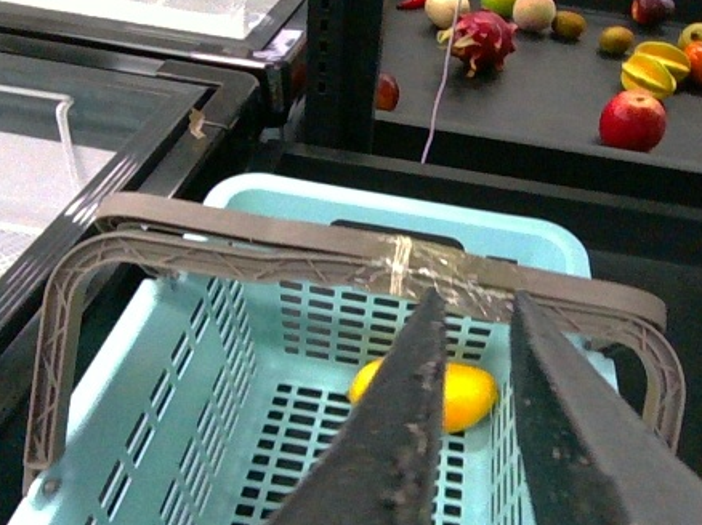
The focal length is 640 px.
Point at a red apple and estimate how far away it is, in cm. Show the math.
Location: (630, 125)
Opposite edges: (602, 115), (665, 122)
Apparent size = sqrt((665 - 602)^2 + (122 - 115)^2) = 63 px
True size ≈ 9.3 cm
Depth = focal length * true size / apparent size = 640 * 9.3 / 63 = 94.5 cm
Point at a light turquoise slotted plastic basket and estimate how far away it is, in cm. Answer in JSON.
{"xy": [210, 400], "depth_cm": 46.8}
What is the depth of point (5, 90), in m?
0.687
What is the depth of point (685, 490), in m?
0.063
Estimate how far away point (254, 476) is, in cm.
50.2
